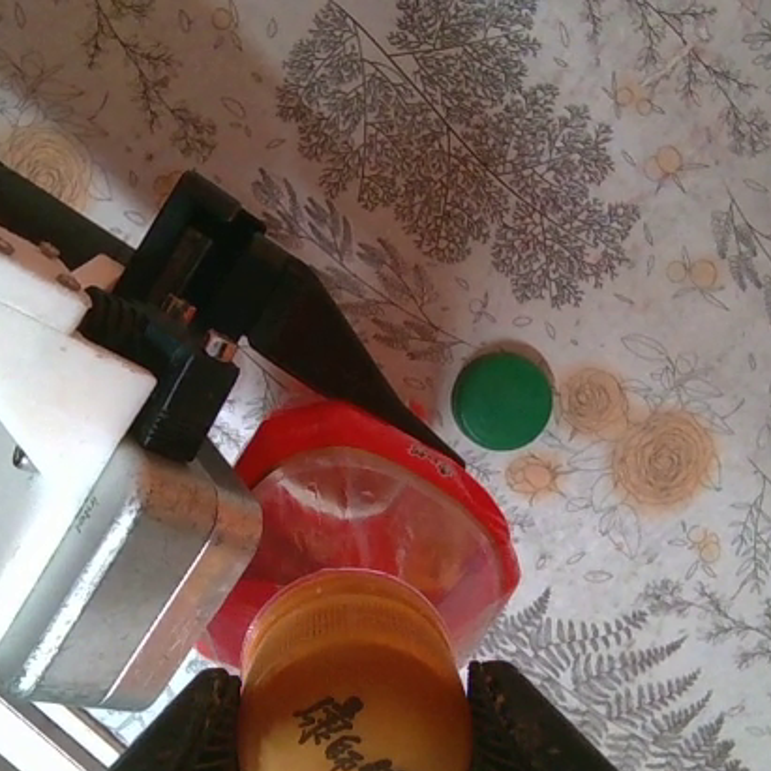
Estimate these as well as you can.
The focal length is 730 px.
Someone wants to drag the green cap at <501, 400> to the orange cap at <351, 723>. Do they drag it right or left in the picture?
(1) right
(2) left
2
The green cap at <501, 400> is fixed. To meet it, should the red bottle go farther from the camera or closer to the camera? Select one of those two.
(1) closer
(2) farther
2
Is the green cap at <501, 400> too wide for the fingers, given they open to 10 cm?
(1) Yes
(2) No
2
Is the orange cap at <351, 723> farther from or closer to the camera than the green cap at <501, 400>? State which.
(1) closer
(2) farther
1
